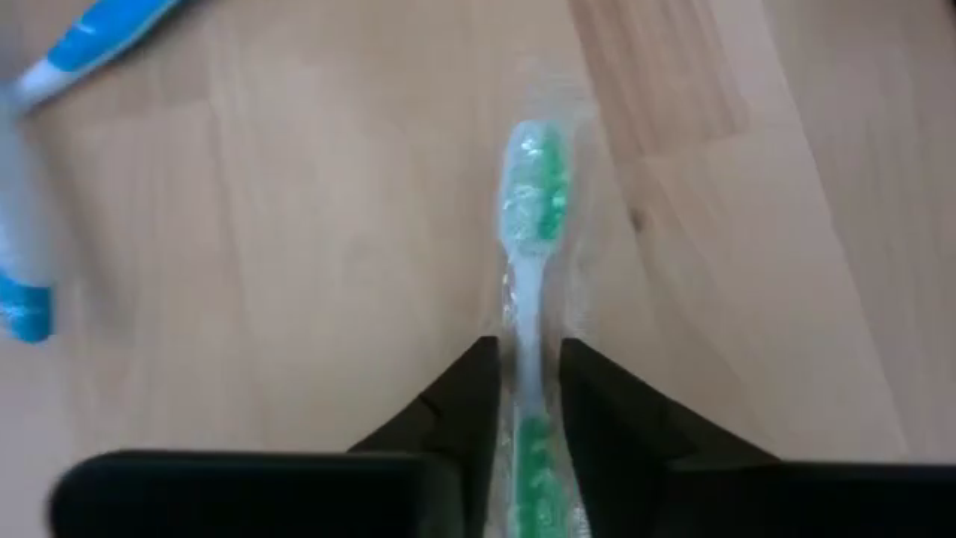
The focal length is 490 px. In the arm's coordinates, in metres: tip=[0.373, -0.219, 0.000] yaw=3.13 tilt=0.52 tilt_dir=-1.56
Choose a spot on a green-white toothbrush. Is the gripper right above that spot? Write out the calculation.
Green-white toothbrush: pixel (535, 177)
Going straight down, the gripper lands at: (527, 357)
Error right in the image ≈ 0.003 m
Error up in the image ≈ 0.043 m
Image right, in the arm's axes = (cos(yaw), sin(yaw)) = (cos(3.13), sin(3.13)) = (-1.000, 0.012)
Image up, in the arm's axes = (-sin(yaw), cos(yaw)) = (-0.012, -1.000)
Move = error right · image right + error up · image up = 0.003 · (-1.000, 0.012) + 0.043 · (-0.012, -1.000) = (-0.004, -0.043) m
Target = tip + move = (0.373, -0.219) + (-0.004, -0.043) = (0.369, -0.262) m
Length of the move = √((-0.004)² + (-0.043)²) = 0.043 m
Lined up (within 0.02 m)? 0.043 ≥ 0.02, so no
